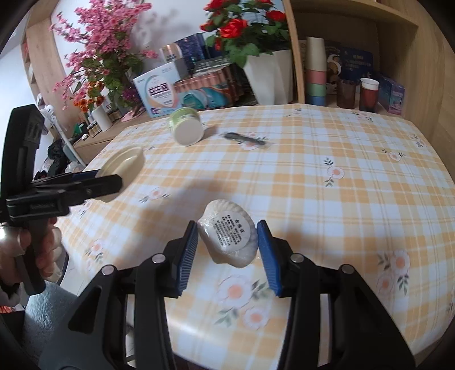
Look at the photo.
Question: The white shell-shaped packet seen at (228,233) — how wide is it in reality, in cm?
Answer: about 3.6 centimeters

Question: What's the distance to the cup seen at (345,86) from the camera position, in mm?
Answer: about 397 millimeters

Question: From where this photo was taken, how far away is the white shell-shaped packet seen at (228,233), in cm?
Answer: about 11.2 centimeters

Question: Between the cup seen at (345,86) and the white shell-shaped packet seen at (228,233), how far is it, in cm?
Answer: about 57.4 centimeters

